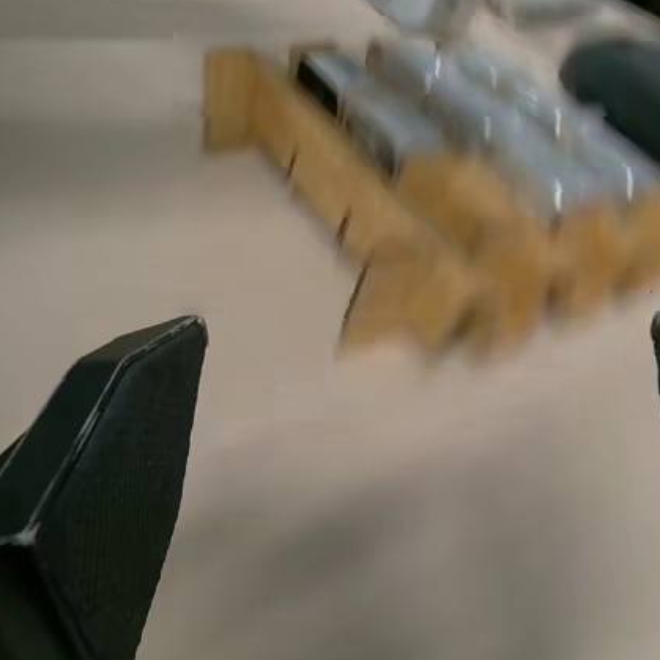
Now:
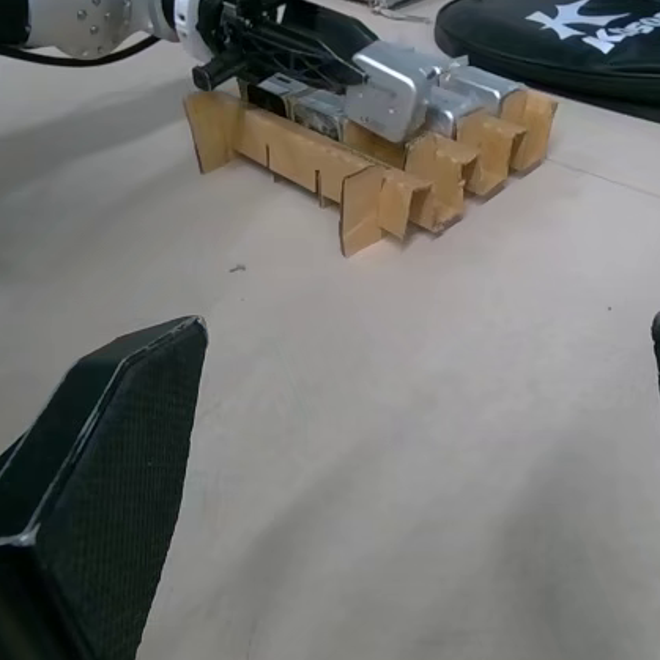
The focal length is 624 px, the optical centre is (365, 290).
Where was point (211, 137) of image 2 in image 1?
[232, 108]
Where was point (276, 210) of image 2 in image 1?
[279, 239]
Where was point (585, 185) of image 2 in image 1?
out of view
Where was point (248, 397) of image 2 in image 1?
hidden
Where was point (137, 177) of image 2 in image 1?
[122, 129]
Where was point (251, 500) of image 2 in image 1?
out of view
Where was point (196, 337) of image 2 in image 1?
on the gripper
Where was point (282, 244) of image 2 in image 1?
[265, 297]
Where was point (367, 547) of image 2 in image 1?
out of view
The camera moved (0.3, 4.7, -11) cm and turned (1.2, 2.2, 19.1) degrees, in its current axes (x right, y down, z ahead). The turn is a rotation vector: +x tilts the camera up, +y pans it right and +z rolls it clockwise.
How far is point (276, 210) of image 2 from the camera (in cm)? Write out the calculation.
Match in image 1: (279, 239)
Lens distortion: small
Corrected for the turn = (279, 239) rotated by (-1.2, -2.2, -19.1) degrees = (245, 287)
Parallax in y = 287 − 210 = 77 px
Pixels from centre = 287 − 290 = -3 px
Depth = (focal length × move down − pixels from centre × move ahead) ÷ parallax = (624 × 4.7 − (-3) × (-11)) ÷ 77 = (2932.8 − 33) ÷ 77 = 2899.8 ÷ 77 = 37.7 cm
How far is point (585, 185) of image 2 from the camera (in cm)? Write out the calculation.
Match in image 1: out of view, so can't triangulate
Depth ≈ 38.8 cm
